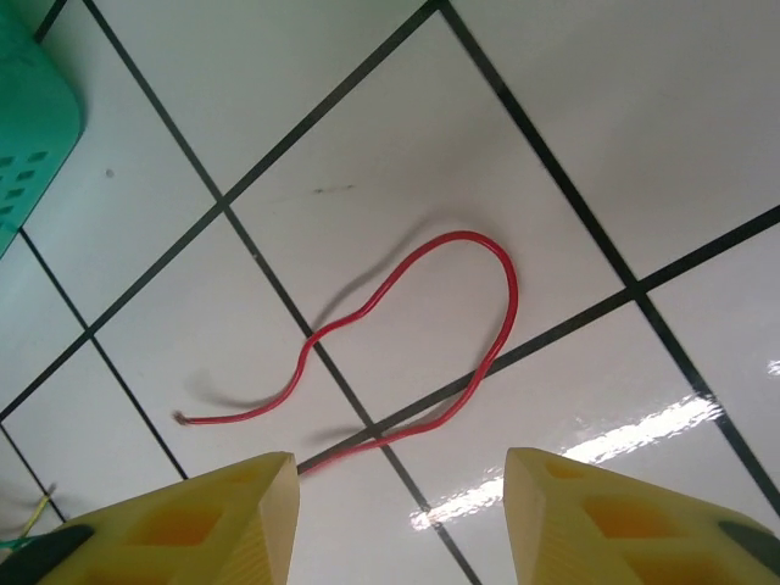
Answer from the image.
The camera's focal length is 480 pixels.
Q: how far the teal basket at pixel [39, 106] from gripper fingers
(in meters) Answer in JSON.
A: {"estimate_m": 0.179}
